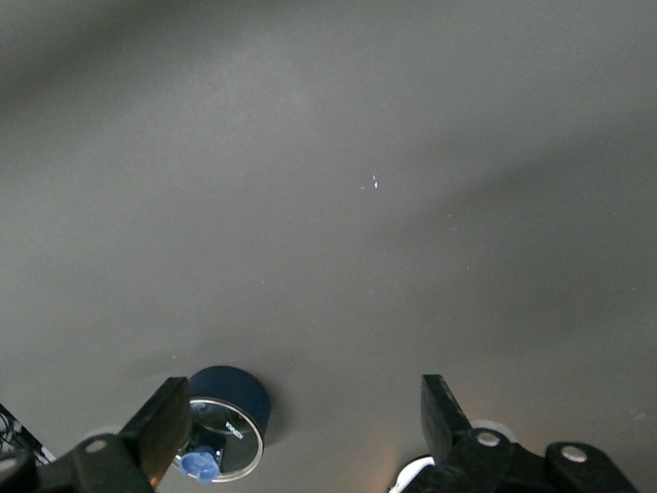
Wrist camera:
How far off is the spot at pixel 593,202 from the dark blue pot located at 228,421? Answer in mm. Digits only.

612

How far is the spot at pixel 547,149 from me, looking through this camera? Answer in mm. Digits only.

512

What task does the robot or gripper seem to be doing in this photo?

It seems to be handling or moving near a round container on a flat grey surface.

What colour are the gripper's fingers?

Black.

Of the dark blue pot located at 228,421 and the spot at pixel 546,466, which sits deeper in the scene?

dark blue pot located at 228,421

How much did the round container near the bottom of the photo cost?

Can't tell from the photo.

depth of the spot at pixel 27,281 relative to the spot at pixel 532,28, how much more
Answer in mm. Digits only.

177

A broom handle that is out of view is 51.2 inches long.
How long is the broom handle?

The broom handle is 51.2 inches long.

